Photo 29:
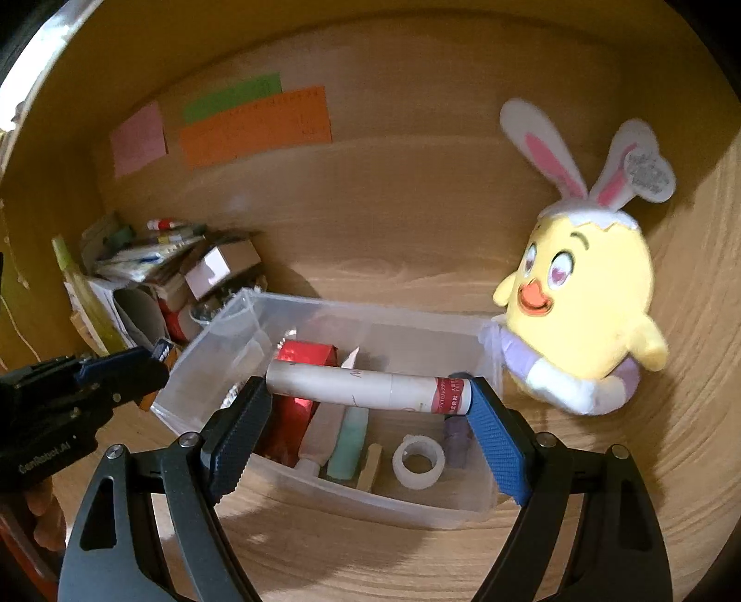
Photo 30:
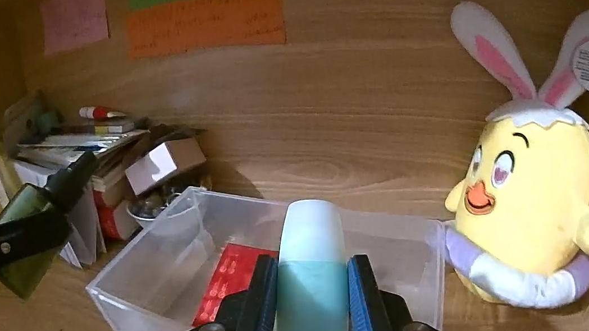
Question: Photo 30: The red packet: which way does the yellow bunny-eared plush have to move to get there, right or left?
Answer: left

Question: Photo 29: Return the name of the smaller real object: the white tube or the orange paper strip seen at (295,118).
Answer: the white tube

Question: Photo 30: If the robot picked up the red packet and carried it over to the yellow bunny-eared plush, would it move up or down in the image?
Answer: up

